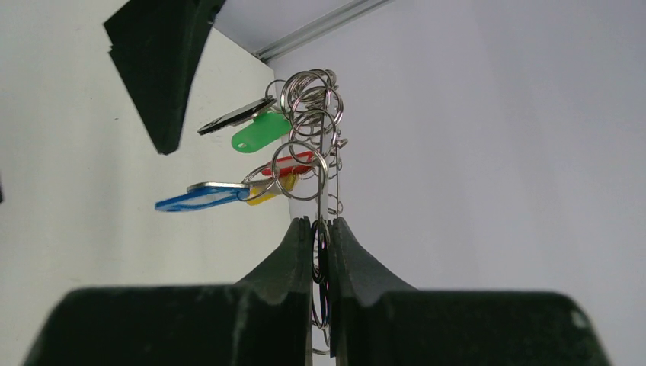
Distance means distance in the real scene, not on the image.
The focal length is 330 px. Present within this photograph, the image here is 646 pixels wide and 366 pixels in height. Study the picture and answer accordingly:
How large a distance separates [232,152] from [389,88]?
1.231 ft

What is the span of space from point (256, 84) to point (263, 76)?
0.050m

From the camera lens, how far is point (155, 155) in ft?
1.723

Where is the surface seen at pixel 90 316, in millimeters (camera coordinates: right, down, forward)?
(-24, 13, 33)

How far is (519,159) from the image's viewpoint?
23.53 inches

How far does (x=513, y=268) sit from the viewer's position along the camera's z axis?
1.884 ft

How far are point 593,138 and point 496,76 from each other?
0.198 metres

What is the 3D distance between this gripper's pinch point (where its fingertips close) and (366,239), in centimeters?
57.9

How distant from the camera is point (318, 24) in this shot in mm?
832

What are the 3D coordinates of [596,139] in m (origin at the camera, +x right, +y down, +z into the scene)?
(0.461, -0.079, 0.551)

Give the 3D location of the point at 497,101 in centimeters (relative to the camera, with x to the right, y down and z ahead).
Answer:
(33.6, -16.4, 63.0)

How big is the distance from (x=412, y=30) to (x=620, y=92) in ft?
1.320

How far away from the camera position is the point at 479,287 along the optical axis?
595 millimetres

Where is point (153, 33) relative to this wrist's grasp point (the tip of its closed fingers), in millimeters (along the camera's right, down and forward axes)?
(-83, -93, 13)

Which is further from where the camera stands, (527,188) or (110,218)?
(527,188)

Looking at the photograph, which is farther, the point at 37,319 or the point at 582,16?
the point at 582,16

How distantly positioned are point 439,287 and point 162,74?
1.985 ft

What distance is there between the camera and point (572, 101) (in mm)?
573

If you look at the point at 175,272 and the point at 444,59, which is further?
the point at 444,59

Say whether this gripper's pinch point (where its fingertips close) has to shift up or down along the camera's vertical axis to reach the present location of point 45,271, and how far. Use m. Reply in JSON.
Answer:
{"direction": "down", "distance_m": 0.079}

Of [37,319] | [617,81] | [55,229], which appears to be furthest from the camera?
[617,81]

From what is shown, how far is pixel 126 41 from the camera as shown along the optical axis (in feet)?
0.558

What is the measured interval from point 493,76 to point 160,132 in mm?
652

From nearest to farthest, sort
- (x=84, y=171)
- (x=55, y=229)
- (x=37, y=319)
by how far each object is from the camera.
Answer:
(x=37, y=319) → (x=55, y=229) → (x=84, y=171)

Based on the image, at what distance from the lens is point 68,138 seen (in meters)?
0.419

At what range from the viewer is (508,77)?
0.627 metres

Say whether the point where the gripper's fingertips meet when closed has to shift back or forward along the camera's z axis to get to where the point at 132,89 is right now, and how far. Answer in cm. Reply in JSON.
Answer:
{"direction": "forward", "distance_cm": 2.9}
